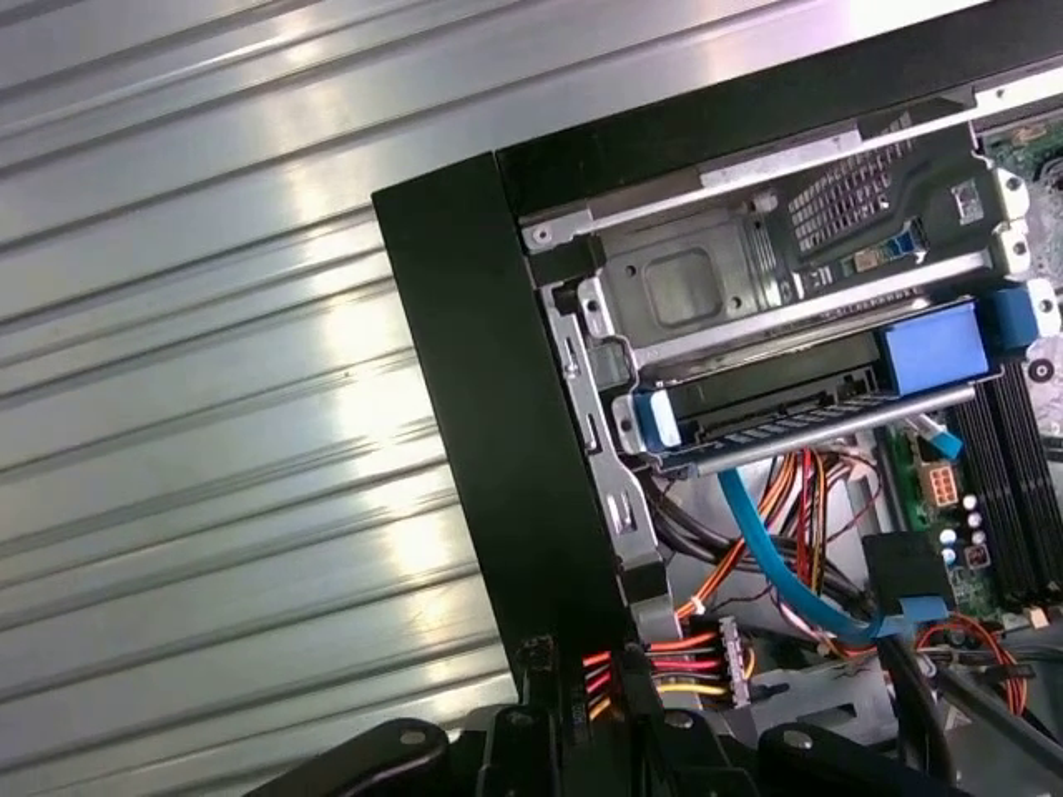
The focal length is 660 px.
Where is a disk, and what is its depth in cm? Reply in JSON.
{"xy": [781, 404], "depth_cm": 19.8}
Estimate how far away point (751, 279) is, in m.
0.345
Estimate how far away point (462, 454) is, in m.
0.182
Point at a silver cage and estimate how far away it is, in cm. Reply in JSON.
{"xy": [698, 291], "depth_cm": 34.7}
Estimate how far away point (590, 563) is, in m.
0.182
